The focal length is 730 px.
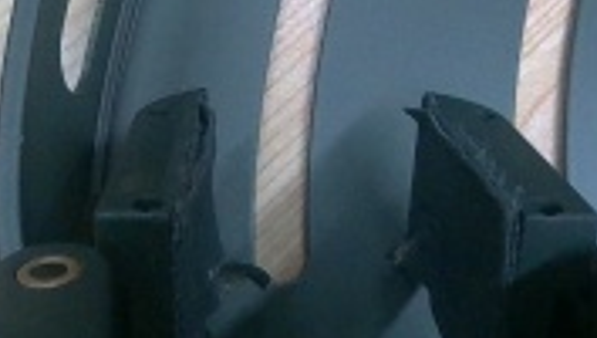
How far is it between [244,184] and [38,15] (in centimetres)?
3.7

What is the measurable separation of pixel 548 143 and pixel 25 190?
70 mm

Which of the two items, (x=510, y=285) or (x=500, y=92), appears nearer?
(x=510, y=285)

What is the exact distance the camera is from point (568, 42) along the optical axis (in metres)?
0.108

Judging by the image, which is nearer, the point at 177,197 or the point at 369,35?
the point at 177,197

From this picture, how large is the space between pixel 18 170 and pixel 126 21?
32mm

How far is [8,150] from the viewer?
0.079m

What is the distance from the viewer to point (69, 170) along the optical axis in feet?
0.297

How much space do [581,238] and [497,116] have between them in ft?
0.088

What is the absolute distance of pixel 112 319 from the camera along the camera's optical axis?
64 millimetres

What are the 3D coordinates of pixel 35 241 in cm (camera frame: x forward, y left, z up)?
(8.3, 3.1, -0.8)

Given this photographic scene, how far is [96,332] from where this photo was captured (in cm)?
6.1

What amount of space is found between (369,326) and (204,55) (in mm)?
44

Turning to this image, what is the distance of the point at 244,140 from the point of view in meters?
0.102

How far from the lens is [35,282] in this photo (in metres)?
0.067

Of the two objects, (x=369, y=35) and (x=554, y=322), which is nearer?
(x=554, y=322)

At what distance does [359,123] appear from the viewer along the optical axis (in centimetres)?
10.4

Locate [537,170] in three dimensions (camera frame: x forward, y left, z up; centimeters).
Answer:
(8.0, -2.5, 0.0)

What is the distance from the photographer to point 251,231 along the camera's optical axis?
10.0 cm

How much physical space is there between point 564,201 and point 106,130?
58 mm

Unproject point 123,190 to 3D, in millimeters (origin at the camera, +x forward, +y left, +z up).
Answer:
(73, 18, -2)
